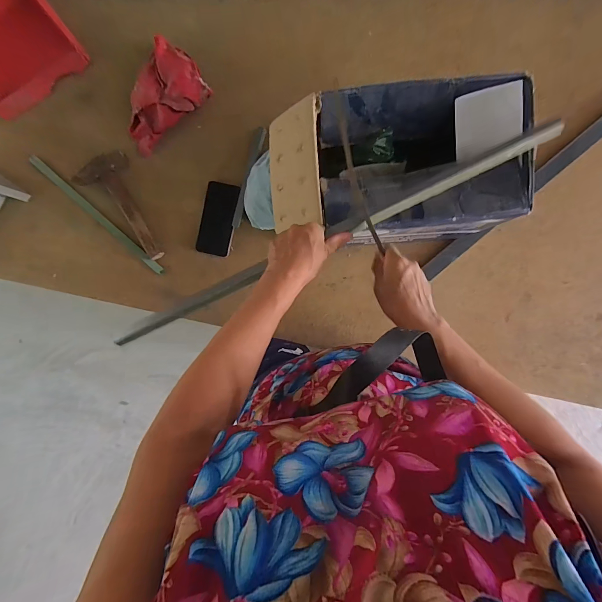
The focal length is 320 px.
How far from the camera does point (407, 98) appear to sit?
475 mm

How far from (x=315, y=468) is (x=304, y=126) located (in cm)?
44.5

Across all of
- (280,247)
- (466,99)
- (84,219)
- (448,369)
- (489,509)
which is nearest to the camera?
(489,509)

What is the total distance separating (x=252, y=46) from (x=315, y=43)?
0.431ft

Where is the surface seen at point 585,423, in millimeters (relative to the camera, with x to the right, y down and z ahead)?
(1084, 466, 1220)

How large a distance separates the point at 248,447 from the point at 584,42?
3.221ft

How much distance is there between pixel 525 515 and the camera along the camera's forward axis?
0.564ft

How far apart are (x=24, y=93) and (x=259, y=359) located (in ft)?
2.734

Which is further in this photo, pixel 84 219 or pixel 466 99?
pixel 84 219

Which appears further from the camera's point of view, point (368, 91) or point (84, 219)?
point (84, 219)

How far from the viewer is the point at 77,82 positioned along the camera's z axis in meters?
0.673

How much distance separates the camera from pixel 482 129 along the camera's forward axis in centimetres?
48.3

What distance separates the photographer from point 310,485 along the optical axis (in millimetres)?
207

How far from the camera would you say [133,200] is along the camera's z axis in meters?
0.689

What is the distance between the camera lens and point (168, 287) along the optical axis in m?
0.709

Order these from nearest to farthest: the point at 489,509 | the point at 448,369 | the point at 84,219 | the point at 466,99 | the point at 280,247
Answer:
the point at 489,509 → the point at 448,369 → the point at 280,247 → the point at 466,99 → the point at 84,219

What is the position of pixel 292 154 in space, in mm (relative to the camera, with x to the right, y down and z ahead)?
(-13, -222, 487)

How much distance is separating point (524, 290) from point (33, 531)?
201.2 cm

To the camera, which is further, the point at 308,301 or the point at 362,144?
the point at 308,301

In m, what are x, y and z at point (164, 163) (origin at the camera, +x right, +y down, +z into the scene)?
(-0.298, -0.302, 0.701)

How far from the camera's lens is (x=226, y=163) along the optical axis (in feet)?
2.339

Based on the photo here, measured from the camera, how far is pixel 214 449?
0.239 m

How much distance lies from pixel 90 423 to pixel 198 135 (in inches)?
47.81
